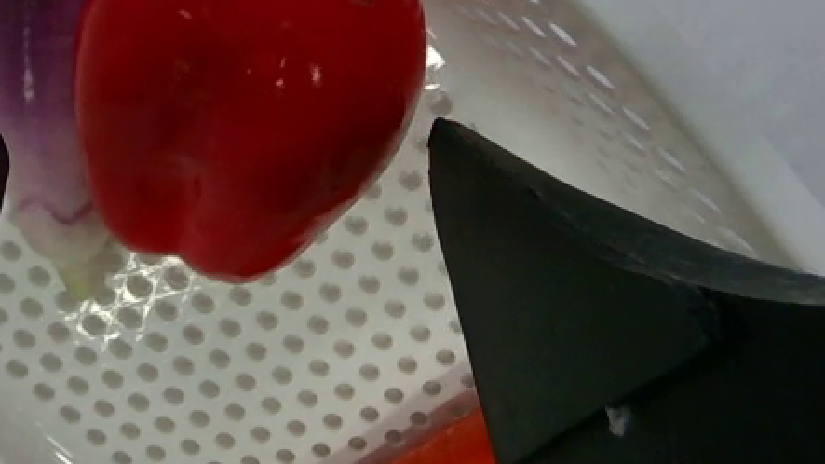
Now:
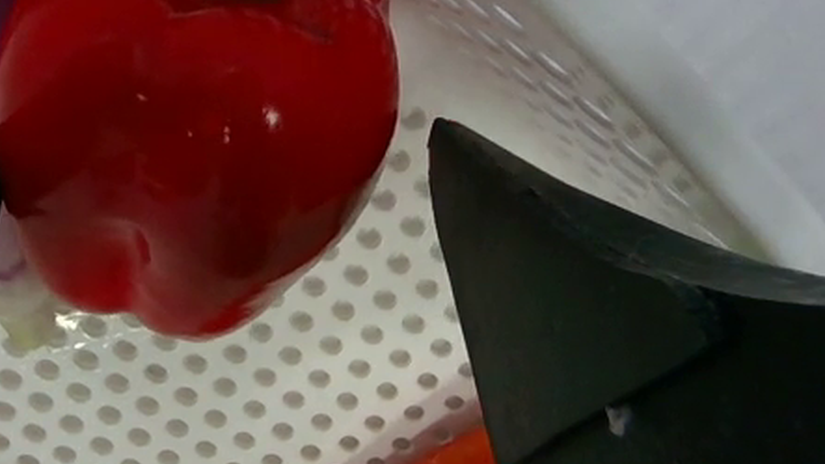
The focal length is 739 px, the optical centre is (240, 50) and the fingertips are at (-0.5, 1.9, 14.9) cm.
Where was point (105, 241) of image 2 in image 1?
[163, 180]
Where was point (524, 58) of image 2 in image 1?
[541, 37]
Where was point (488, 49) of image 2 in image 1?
[509, 32]
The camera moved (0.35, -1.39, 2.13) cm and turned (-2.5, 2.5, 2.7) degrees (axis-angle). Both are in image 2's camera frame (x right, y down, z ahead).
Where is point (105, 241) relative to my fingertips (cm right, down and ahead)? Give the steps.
Same point in image 1: (163, 180)
Lens distortion: small
Corrected for the turn = (163, 180) rotated by (2.5, -2.5, -2.7) degrees = (136, 152)
Shift in y = 152 − 241 = -89 px
Pixels from centre = 152 − 50 = 102 px
Depth = (focal length × move down − pixels from centre × move ahead) / shift = (739 × (-1.39) − 102 × 2.13) / (-89) = (-1027.21 − 217.26) / (-89) = -1244.47 / (-89) = 14.0 cm
Right of the camera = (x − centre x) × depth / focal length = (105 − 240) × 14.0 / 739 = -2.6 cm
Down from the camera = (y − centre y) × depth / focal length = (241 − 50) × 14.0 / 739 = 3.6 cm
Offset = (right, down, depth) − fingertips = (-2.6, 3.6, 14.0) − (-0.5, 1.9, 14.9) = (-2.1, 1.7, -0.9) cm
Between the fingers? maybe
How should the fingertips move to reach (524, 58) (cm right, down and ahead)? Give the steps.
Same point in image 1: (541, 37)
Lens distortion: small
Corrected for the turn = (541, 37) rotated by (2.5, -2.5, -2.7) degrees = (503, -8)
Shift in y = -8 − 58 = -66 px
Pixels from centre = -8 − 50 = -58 px
Depth = (focal length × move down − pixels from centre × move ahead) / shift = (739 × (-1.39) − (-58) × 2.13) / (-66) = (-1027.21 − (-123.54)) / (-66) = -903.67 / (-66) = 13.7 cm
Right of the camera = (x − centre x) × depth / focal length = (524 − 240) × 13.7 / 739 = 5.3 cm
Down from the camera = (y − centre y) × depth / focal length = (58 − 50) × 13.7 / 739 = 0.1 cm
Offset = (right, down, depth) − fingertips = (5.3, 0.1, 13.7) − (-0.5, 1.9, 14.9) = (5.8, -1.8, -1.2) cm
Between the fingers? no
